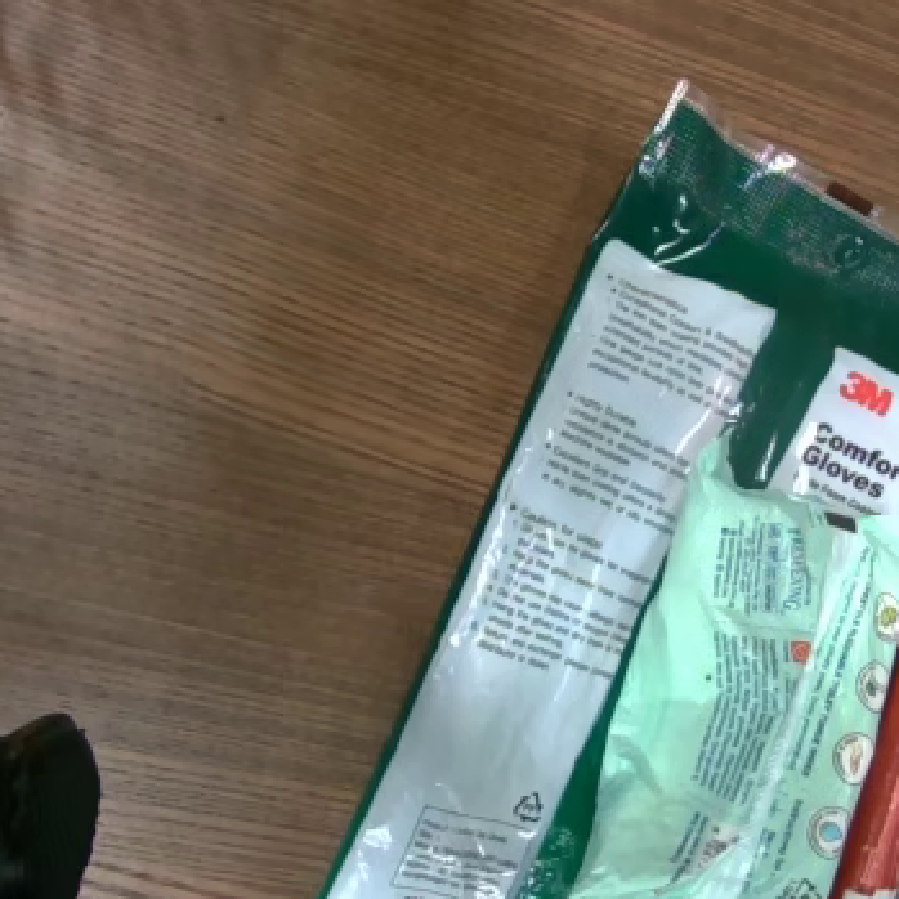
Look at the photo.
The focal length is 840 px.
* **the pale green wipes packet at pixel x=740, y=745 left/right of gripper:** right
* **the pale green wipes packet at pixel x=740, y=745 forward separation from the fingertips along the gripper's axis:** 3.1 in
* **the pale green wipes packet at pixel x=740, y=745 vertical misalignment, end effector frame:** 2.9 in down
